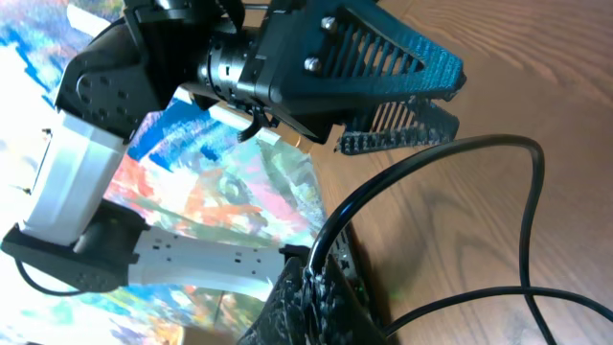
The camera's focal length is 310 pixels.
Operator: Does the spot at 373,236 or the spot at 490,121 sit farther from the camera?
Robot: The spot at 373,236.
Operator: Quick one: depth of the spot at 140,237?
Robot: 389 millimeters.
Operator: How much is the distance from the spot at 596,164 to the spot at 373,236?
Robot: 329 millimeters.
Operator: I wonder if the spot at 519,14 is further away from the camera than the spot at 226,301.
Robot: No.
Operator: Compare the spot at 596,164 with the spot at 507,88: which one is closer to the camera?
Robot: The spot at 596,164.
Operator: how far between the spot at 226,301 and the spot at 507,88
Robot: 1326 millimeters.
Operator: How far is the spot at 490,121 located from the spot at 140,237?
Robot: 499 millimeters.
